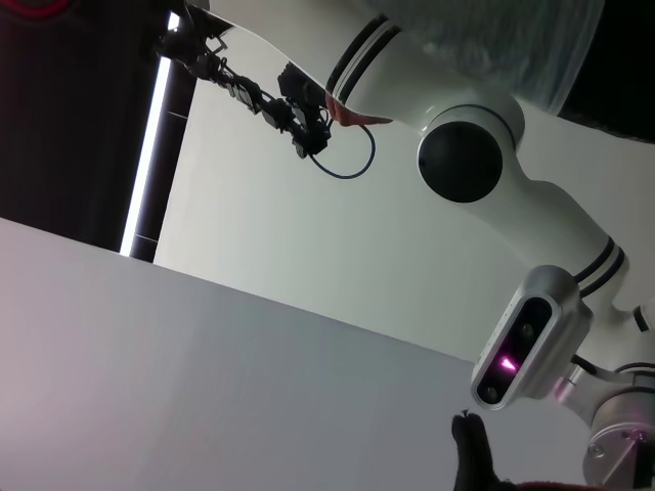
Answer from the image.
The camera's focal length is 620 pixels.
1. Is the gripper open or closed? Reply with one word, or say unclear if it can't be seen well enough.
Unclear
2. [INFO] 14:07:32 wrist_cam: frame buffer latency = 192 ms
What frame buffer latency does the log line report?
The log line reports a frame buffer latency of 192 ms.
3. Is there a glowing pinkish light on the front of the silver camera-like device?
Yes, a pinkish light is glowing on its dark front.
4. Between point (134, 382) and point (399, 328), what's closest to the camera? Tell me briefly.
Depth-wise, of point (134, 382) and point (399, 328), the nearer is point (134, 382).
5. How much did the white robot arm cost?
Can't tell from the photo.
